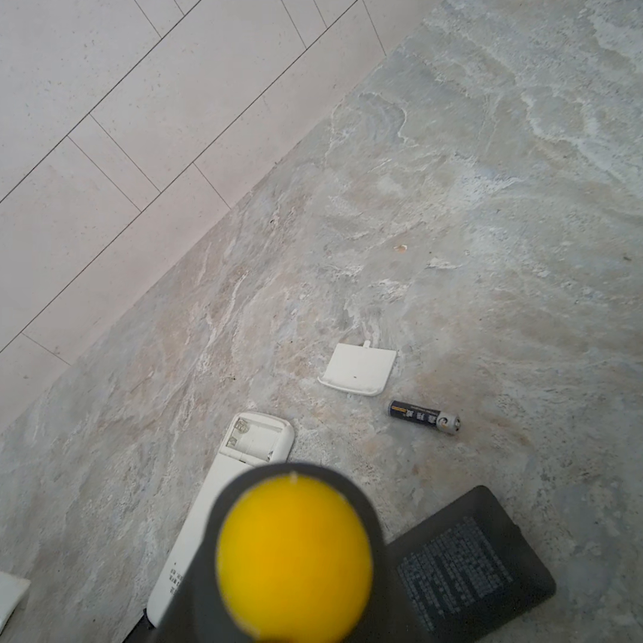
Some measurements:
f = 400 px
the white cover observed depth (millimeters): 280
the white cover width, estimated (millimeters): 33
